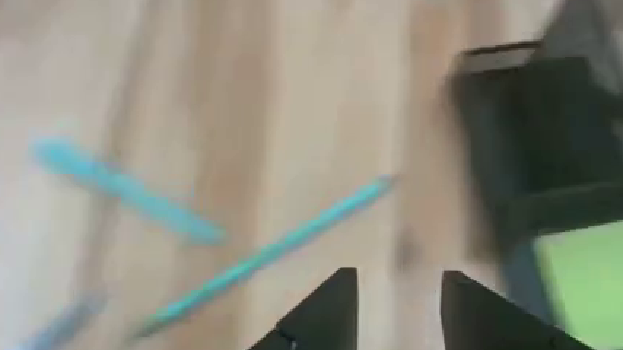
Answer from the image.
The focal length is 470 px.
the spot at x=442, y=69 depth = 13.0 in
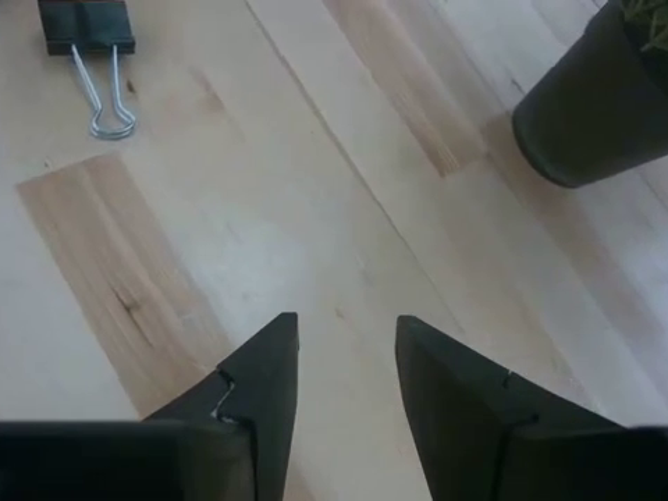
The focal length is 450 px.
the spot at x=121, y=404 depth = 5.7 in
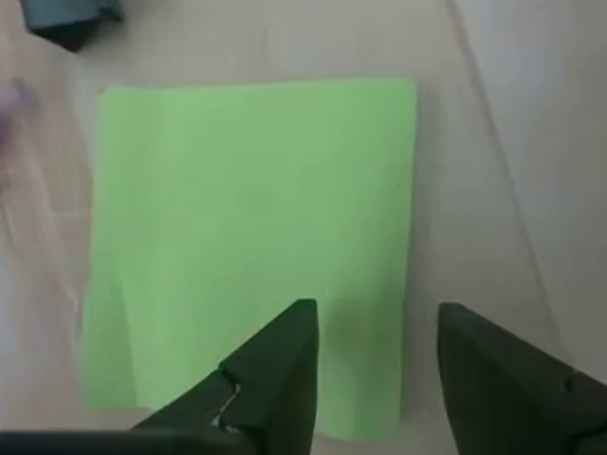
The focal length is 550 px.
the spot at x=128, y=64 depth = 5.4 in
